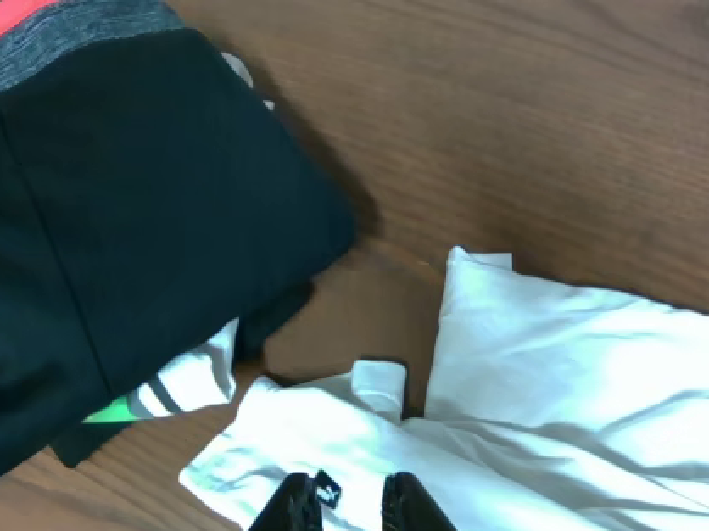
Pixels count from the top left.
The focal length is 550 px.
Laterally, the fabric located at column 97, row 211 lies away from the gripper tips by 10.8 centimeters left.
